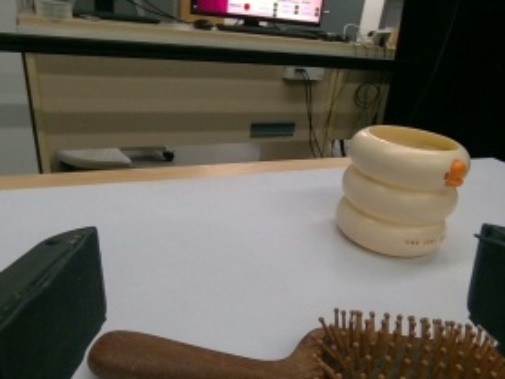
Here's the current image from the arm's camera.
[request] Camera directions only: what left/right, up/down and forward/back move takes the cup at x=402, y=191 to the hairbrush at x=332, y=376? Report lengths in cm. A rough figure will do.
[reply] 9 centimeters to the left / 10 centimeters down / 13 centimeters back
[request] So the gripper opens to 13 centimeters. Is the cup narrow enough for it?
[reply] Yep
